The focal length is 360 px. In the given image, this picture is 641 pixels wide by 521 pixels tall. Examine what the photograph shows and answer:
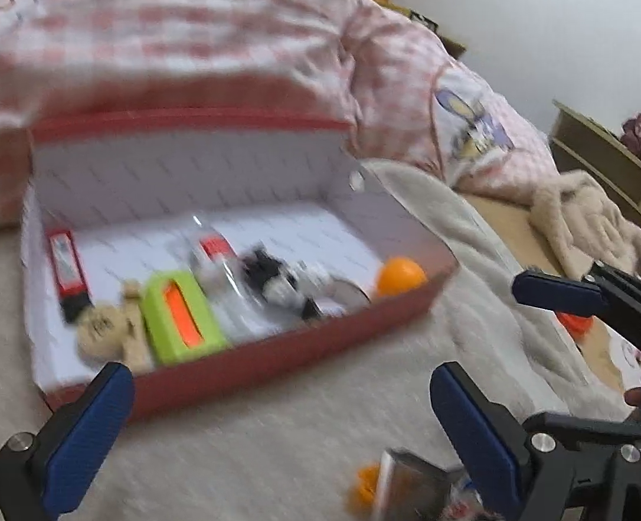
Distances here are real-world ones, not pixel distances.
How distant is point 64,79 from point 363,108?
1.311ft

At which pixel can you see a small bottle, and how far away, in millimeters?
[214, 254], 219 millimeters

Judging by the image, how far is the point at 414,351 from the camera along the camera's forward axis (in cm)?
24.9

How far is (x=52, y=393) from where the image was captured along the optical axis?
0.346 ft

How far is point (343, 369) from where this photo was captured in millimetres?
221

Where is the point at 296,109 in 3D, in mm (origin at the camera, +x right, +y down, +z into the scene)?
(-20, -142, 321)

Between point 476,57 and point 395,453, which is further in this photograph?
point 476,57

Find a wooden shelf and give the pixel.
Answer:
(628, 170)

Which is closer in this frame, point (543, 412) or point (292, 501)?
point (543, 412)

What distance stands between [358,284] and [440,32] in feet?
8.22

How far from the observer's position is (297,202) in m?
0.36

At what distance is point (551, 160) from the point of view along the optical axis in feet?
2.25

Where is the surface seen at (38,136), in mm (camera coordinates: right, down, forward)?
(-178, -81, 169)

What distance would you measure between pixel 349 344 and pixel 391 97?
1.242 ft

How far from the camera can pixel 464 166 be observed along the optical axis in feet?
1.82

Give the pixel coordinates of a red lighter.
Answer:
(66, 265)

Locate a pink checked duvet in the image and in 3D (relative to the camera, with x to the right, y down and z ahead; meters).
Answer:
(155,41), at (-0.117, -0.162, 0.210)

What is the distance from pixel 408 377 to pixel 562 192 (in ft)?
1.84

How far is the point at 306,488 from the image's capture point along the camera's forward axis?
154 mm

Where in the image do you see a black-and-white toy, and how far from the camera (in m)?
(284, 282), 0.226 m

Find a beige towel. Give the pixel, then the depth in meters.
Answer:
[586, 223], 0.550 meters

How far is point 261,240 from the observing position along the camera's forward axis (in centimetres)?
29.3

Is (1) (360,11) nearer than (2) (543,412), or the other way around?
(2) (543,412)
